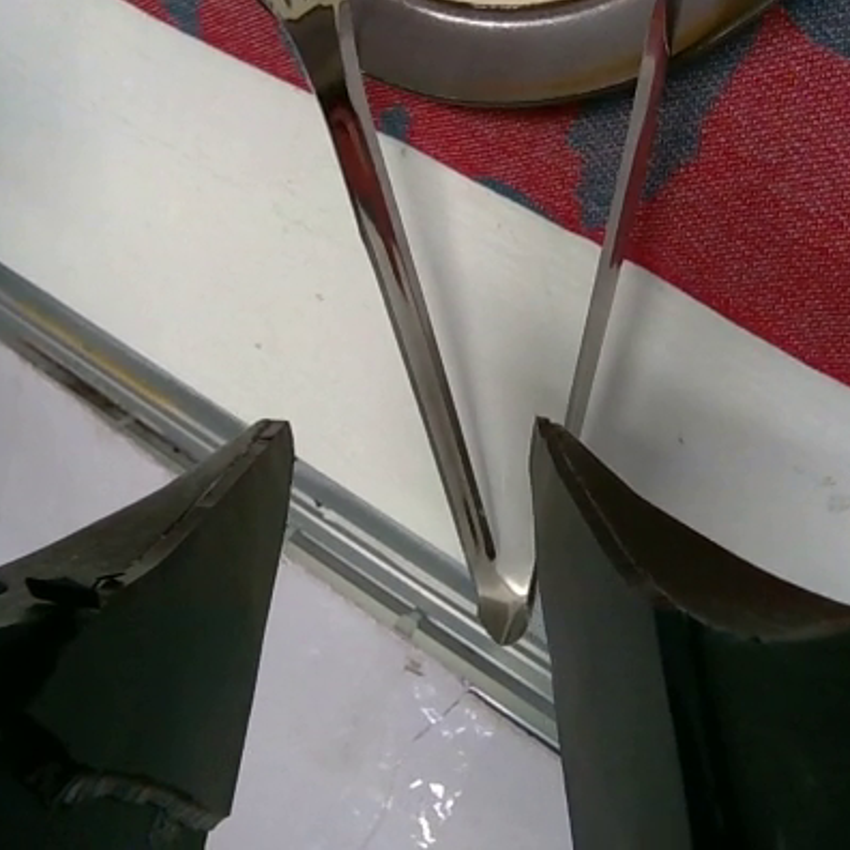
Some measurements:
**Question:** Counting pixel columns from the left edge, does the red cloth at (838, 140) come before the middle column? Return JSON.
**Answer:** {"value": "no"}

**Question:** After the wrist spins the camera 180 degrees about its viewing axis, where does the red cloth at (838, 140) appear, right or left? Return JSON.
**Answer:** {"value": "left"}

